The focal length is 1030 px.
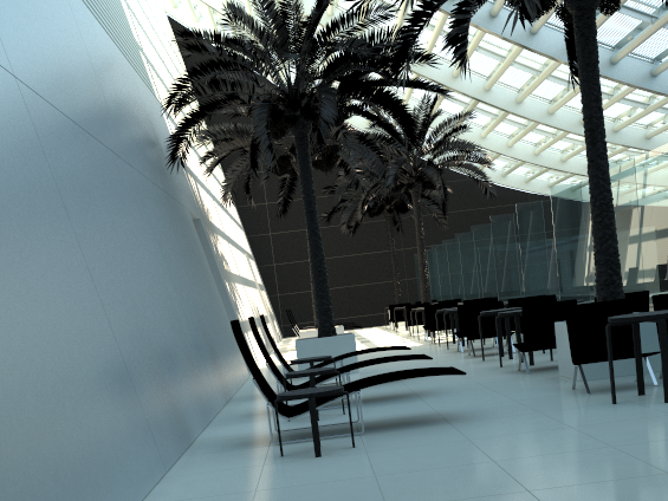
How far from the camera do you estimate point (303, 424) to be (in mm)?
10470

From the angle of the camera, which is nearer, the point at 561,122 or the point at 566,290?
the point at 566,290

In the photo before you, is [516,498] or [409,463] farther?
[409,463]

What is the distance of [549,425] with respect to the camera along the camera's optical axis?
326 inches

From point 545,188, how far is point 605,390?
32.6 meters

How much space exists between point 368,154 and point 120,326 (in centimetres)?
1495

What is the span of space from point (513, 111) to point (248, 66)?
14434mm

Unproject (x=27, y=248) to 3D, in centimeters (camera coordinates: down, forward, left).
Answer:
(0, 662, 193)

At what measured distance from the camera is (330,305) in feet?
58.0

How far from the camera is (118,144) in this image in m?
13.0

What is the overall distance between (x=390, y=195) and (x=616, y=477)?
110 feet

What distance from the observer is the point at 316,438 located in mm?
8090

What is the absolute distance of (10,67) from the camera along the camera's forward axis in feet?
27.2

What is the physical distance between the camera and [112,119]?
13.4 m

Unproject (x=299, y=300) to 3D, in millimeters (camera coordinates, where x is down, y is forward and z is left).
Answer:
(2069, 42270, 1395)

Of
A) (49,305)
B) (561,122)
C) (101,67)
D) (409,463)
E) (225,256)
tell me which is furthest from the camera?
(561,122)

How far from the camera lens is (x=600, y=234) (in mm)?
12015

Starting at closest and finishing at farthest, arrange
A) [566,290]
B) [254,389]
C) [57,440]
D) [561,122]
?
[57,440] < [254,389] < [566,290] < [561,122]

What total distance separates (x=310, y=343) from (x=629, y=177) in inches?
226

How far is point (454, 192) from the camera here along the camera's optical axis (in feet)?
140

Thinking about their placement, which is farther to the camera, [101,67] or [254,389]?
[254,389]

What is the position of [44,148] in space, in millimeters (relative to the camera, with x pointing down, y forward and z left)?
(-774, 8391, 2269)

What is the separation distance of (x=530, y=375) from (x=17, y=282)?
8.23 metres
